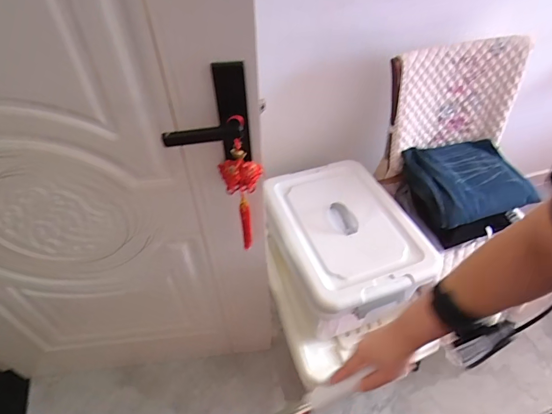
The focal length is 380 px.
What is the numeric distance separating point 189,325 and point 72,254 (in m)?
0.438

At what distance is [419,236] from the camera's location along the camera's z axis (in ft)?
2.958

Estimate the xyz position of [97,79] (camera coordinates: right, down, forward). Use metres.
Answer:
(-0.243, -0.174, 0.505)

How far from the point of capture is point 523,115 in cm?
139.4

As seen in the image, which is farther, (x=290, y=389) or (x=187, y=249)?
(x=290, y=389)

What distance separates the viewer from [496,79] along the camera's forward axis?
0.993 m

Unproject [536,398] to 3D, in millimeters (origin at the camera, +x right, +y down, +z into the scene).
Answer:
(795, 583, 1165)

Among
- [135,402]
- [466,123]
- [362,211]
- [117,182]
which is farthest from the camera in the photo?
[135,402]

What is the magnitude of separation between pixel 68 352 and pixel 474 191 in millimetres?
1222

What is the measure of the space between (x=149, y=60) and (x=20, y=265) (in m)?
0.554

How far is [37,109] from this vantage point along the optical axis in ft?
1.711

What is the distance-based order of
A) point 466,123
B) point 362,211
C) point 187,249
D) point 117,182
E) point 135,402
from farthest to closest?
point 135,402 > point 466,123 > point 362,211 > point 187,249 > point 117,182

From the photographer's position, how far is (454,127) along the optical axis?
105.6cm

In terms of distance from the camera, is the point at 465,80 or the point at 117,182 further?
the point at 465,80

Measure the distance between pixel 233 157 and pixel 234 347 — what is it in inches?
33.71

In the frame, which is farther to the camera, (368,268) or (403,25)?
(403,25)

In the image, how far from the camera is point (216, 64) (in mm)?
489

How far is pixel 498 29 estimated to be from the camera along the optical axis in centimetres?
129.0

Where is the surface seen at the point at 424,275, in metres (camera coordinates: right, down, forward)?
(0.327, 0.150, 0.832)

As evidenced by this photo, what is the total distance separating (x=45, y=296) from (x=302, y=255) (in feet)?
1.983

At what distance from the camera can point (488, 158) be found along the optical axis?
1059 millimetres

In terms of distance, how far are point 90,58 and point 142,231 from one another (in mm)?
364

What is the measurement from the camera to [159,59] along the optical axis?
19.73 inches
